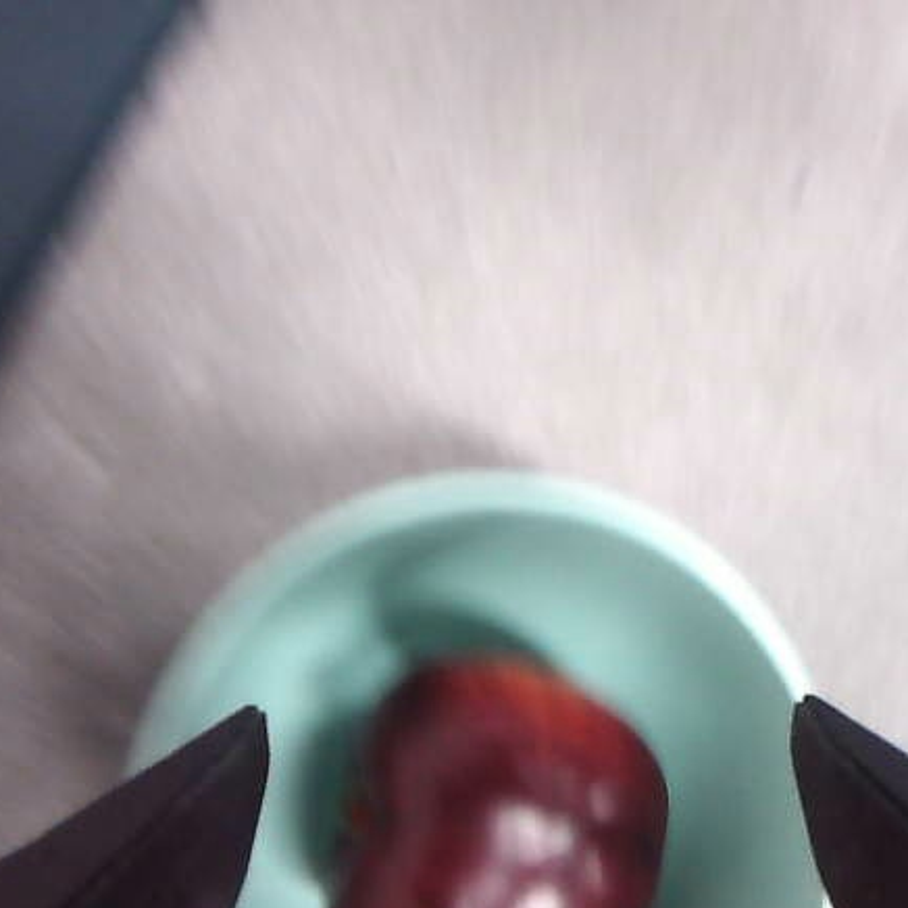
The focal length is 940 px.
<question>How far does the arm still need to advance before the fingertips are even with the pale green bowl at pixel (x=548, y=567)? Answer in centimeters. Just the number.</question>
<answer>7.4</answer>
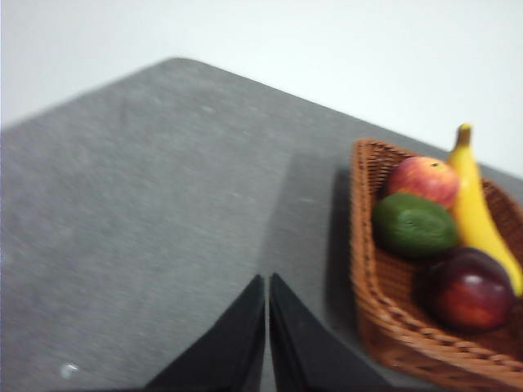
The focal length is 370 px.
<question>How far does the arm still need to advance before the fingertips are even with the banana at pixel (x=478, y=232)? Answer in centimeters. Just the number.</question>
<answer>22.6</answer>
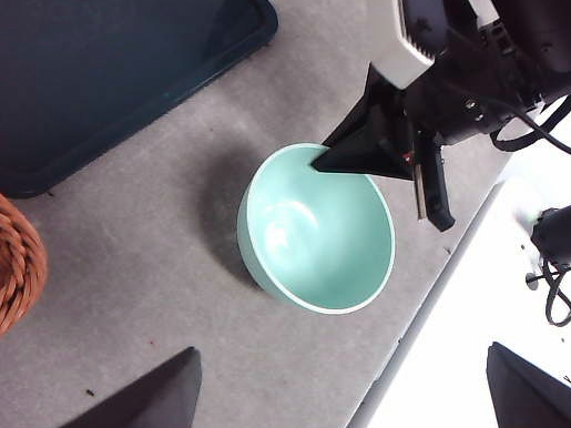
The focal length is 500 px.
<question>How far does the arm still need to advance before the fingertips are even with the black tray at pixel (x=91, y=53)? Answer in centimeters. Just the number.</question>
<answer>26.0</answer>
